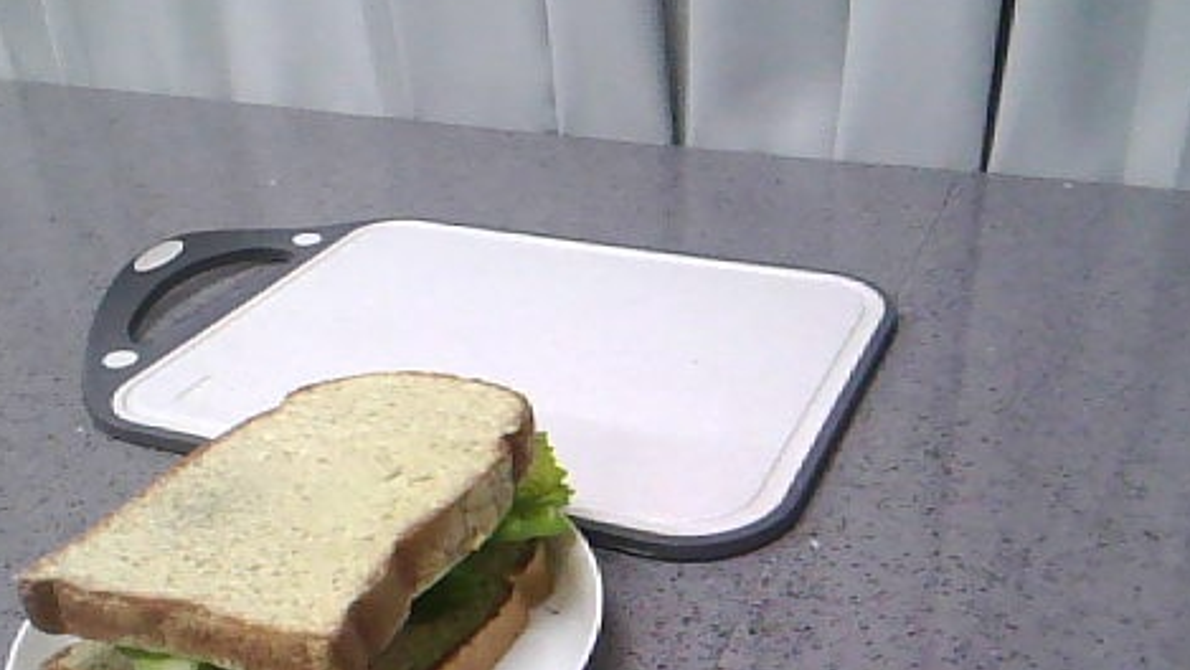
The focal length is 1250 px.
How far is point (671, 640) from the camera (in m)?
0.409
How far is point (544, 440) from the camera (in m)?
0.430
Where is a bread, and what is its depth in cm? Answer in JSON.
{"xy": [287, 582], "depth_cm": 33.6}
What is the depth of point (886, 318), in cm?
58.1
